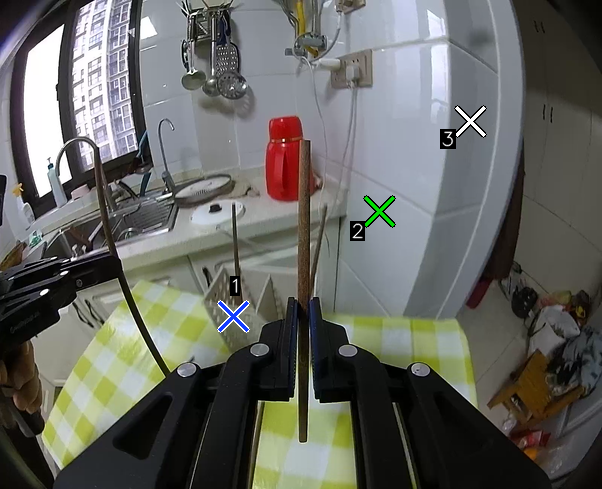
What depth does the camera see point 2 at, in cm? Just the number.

49.8

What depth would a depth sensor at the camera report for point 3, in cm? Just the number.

26.8

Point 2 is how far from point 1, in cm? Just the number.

37.9

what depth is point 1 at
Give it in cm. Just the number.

28.7

